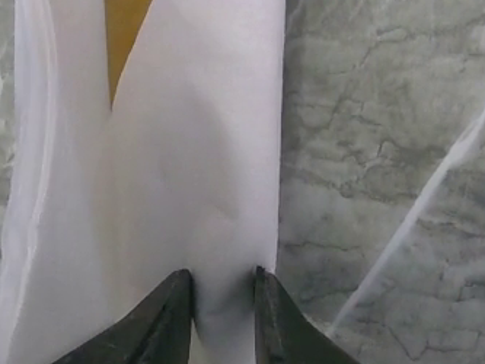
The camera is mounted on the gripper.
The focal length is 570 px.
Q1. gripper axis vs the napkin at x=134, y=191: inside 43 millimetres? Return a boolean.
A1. true

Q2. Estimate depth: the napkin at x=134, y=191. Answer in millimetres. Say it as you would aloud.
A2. one hundred fifty-five millimetres

